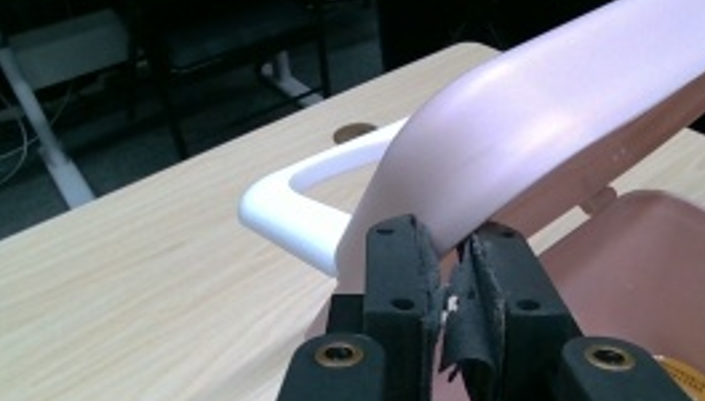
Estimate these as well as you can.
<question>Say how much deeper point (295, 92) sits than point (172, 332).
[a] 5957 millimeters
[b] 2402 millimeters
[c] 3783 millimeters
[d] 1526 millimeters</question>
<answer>d</answer>
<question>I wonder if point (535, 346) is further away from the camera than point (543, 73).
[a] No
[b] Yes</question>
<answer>a</answer>
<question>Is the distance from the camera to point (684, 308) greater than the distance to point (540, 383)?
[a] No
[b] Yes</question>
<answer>b</answer>
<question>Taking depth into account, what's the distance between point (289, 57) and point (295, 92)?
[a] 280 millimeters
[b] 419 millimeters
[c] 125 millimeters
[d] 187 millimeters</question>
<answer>a</answer>
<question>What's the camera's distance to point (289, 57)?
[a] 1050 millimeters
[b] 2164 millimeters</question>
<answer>b</answer>
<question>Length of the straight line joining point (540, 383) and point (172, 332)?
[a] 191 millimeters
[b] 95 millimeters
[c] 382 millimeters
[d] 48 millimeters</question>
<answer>c</answer>
